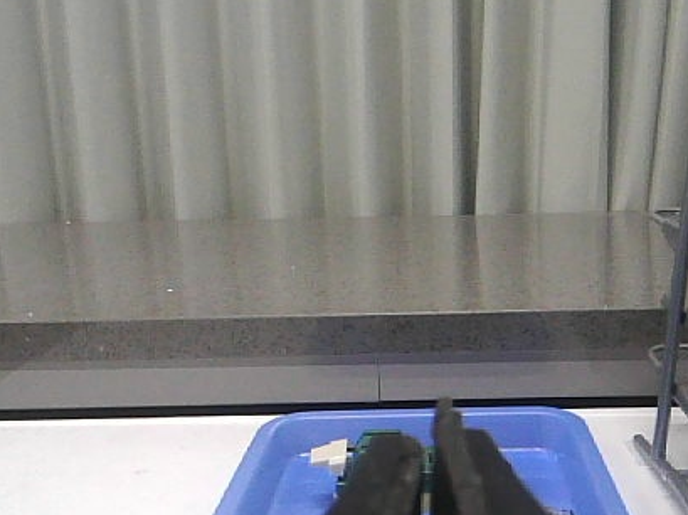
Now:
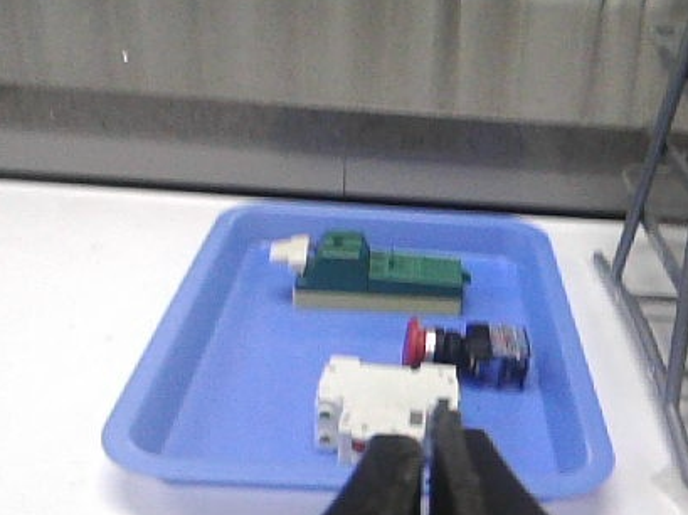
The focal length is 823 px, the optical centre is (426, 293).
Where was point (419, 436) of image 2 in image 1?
out of view
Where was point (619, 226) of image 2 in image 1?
[655, 406]
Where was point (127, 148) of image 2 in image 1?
[170, 375]
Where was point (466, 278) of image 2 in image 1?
hidden
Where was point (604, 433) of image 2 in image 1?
out of view
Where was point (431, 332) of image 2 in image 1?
out of view
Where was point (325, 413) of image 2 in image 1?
out of view
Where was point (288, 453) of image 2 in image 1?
out of view
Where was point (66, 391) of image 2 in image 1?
out of view
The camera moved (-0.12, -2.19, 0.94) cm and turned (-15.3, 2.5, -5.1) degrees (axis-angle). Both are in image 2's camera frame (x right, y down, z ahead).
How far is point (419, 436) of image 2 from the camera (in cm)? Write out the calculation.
In image 1: out of view, so can't triangulate
Estimated depth ≈ 41.8 cm
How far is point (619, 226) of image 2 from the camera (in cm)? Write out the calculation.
In image 1: (655, 406)
Lens distortion: small
Corrected for the turn = (655, 406) rotated by (15.3, -2.5, 5.1) degrees = (615, 203)
Parallax in y = 203 - 226 = -23 px
Pixels from centre = 203 - 293 = -90 px
Depth = (focal length * move down - pixels from centre * move ahead) / parallax = (823 * (-2.19) - (-90) * 0.94) / (-23) = (-1802.37 - (-84.6)) / (-23) = -1717.77 / (-23) = 74.7 cm
